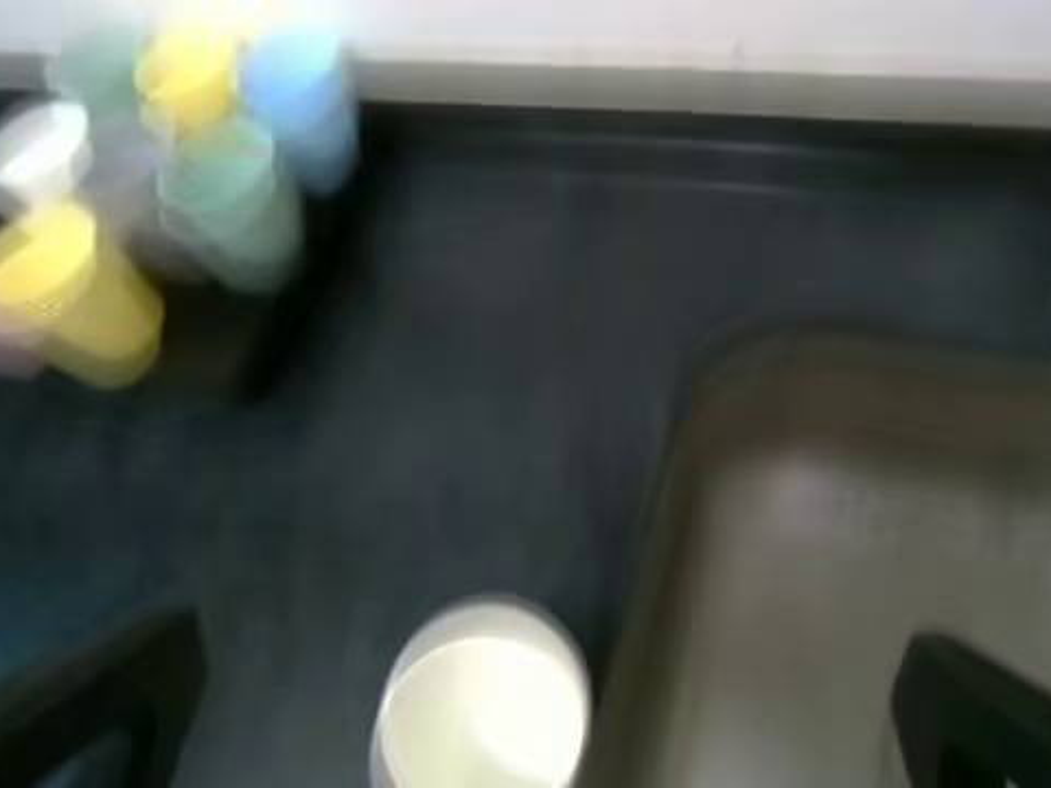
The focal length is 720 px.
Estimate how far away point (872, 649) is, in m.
0.351
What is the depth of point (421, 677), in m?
0.320
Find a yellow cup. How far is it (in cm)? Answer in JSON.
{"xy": [62, 287], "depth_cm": 43.4}
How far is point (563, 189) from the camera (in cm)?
54.4
